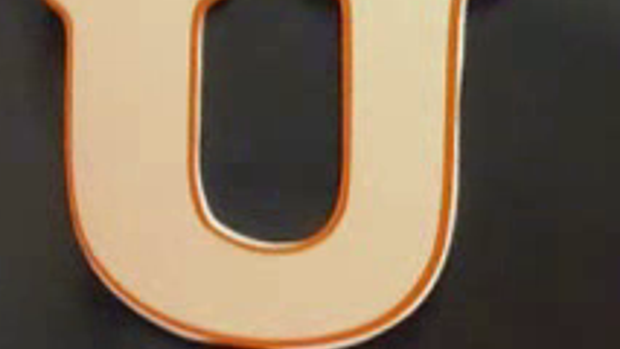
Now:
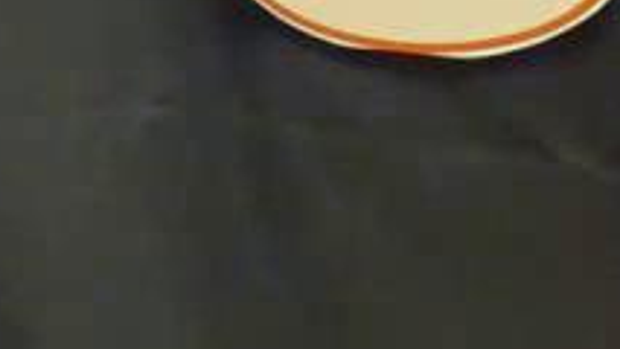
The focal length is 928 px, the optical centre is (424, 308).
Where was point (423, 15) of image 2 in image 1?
[259, 312]
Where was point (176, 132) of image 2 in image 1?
out of view
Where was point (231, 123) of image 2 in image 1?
out of view
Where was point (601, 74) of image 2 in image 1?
out of view
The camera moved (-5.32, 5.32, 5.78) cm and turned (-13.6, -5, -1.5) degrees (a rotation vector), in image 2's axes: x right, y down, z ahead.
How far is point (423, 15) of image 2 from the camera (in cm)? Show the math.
In image 1: (259, 312)
Lens distortion: too large to triangulate
Depth by eye ≈ 52.2 cm
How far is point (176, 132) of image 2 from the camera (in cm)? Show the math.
In image 1: out of view, so can't triangulate
Depth by eye ≈ 60.3 cm
